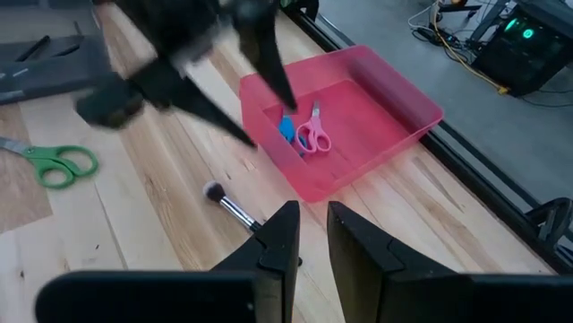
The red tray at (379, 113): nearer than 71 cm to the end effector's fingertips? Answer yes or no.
yes
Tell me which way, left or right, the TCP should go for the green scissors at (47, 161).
left
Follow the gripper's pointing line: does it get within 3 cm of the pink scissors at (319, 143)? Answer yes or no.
no
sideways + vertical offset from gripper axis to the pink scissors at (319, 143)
3.7 cm right, 6.8 cm down
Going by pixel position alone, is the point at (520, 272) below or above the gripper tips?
below
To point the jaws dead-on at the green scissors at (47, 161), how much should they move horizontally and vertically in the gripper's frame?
28.2 cm left, 5.7 cm down
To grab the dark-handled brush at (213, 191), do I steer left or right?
left
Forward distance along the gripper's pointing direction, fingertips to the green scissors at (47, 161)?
21.0 cm
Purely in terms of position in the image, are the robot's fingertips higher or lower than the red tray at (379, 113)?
lower
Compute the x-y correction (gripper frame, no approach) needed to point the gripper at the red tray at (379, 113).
14.8 cm right, 4.1 cm down
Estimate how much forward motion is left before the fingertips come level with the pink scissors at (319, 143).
31.6 cm
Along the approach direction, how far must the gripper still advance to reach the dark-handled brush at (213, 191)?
20.7 cm
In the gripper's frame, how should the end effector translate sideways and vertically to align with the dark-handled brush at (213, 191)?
9.5 cm left, 9.3 cm down
